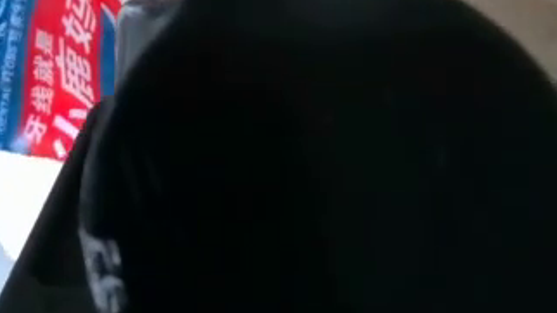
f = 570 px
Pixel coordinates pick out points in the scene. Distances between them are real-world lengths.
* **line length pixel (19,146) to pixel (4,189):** 0.04 metres
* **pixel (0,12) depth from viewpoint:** 0.25 metres
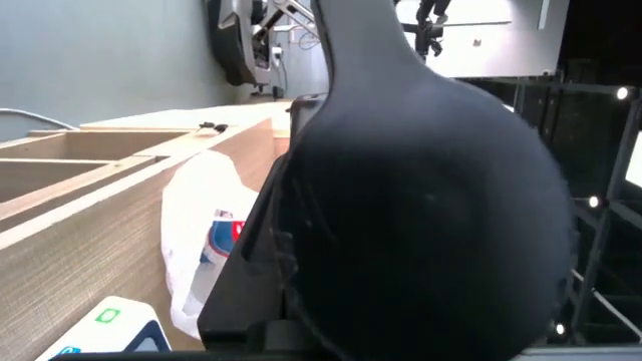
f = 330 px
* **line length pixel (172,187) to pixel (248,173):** 0.28 metres
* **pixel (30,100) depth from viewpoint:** 0.92 metres
